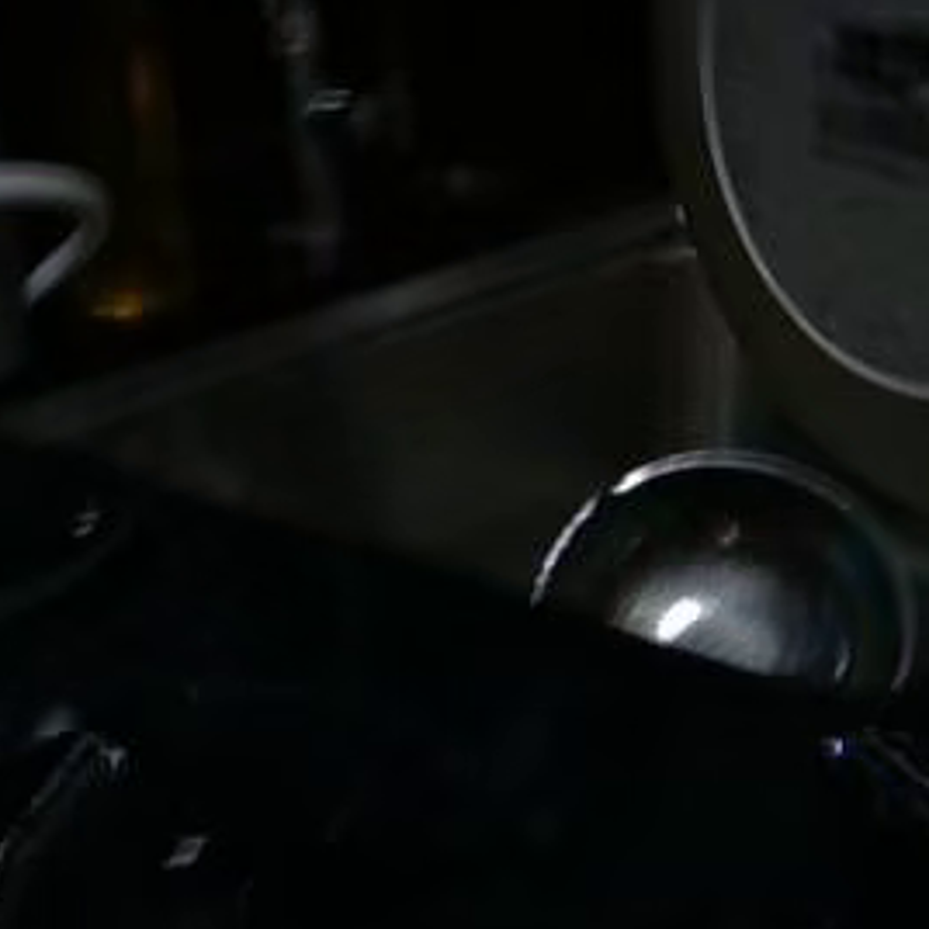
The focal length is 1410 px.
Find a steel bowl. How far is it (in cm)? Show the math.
Location: (733, 573)
Opposite edges: (583, 507), (913, 613)
Size in pixels = sqrt((913 - 583)^2 + (613 - 507)^2) = 347 px
Real size: about 15.9 cm
Distance from the camera = focal length * real size / size in pixels = 1410 * 15.9 / 347 = 64.6 cm
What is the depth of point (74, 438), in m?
0.570
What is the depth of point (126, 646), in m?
0.332
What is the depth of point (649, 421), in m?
0.807
